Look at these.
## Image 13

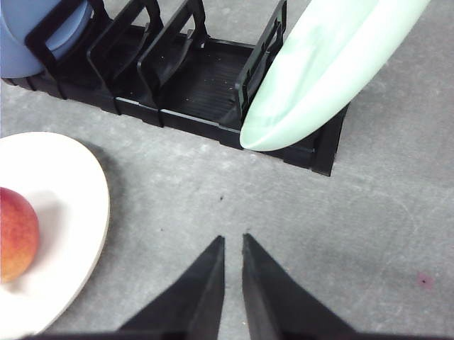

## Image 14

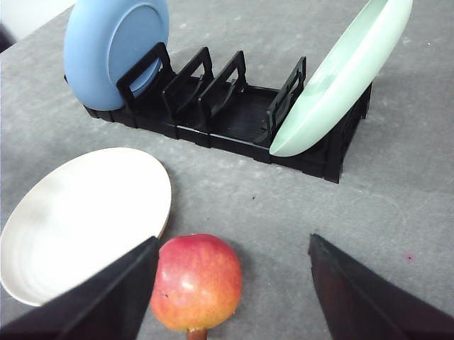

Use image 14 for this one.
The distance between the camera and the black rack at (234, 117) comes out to 17.3 inches.
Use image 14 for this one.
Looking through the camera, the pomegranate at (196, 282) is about 9.3 inches away.
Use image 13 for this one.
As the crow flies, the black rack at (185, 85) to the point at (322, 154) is 6.6 inches.
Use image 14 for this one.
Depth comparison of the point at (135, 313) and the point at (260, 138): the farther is the point at (260, 138).
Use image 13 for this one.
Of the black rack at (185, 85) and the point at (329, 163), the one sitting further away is the black rack at (185, 85).
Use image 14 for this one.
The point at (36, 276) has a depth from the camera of 13.7 inches.
